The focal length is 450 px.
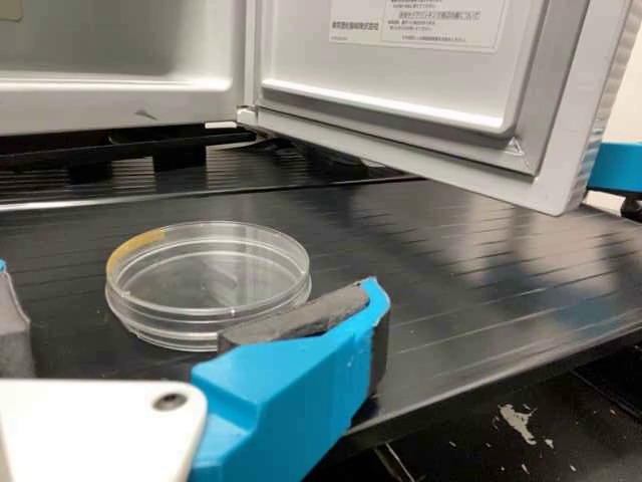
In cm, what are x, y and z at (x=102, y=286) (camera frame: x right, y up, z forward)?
(-10.6, -2.4, 22.3)

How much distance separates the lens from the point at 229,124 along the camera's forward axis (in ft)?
1.62

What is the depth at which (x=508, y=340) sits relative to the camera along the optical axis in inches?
8.25

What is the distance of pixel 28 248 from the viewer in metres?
0.26

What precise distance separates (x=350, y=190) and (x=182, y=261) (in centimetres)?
21.8

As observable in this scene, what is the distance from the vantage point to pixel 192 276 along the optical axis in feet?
0.74

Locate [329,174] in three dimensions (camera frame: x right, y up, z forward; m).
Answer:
(0.013, 0.065, 0.464)

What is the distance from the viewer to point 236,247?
0.821 ft

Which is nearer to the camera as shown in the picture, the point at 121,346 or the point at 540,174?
the point at 121,346

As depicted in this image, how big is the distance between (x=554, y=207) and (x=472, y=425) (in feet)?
0.61

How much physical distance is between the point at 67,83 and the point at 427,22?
0.26m

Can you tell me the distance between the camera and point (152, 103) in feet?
1.32

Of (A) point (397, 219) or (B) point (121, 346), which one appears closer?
(B) point (121, 346)

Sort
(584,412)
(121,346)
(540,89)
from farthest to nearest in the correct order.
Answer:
(584,412), (540,89), (121,346)

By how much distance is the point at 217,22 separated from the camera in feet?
1.48

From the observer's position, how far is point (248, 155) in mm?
508

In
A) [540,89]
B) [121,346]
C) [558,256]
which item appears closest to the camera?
[121,346]

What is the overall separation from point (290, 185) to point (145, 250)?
0.686ft

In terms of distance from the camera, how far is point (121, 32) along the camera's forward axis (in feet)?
1.84

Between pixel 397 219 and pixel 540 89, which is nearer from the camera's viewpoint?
pixel 540 89

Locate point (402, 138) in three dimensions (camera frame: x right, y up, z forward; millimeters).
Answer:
(62, 72, 326)

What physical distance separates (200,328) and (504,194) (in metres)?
0.20

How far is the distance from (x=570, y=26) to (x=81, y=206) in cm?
32.1
